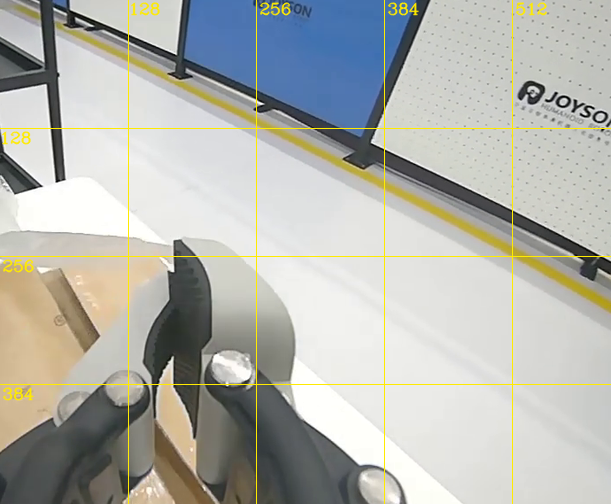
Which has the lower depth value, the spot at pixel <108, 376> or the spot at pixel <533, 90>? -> the spot at pixel <108, 376>
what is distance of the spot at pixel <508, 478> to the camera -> roughly 1.27 meters
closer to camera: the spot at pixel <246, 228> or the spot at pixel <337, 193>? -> the spot at pixel <246, 228>
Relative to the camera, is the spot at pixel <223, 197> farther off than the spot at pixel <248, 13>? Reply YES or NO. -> NO
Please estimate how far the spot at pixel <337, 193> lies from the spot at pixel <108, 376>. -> roughly 2.14 meters
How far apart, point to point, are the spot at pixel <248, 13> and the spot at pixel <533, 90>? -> roughly 1.51 meters
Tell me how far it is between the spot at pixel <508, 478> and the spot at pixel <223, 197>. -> roughly 1.35 meters
